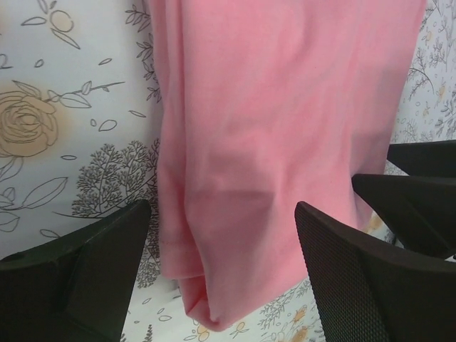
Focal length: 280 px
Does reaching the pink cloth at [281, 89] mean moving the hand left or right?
Right.

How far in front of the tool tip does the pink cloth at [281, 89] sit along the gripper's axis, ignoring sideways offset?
44 mm.

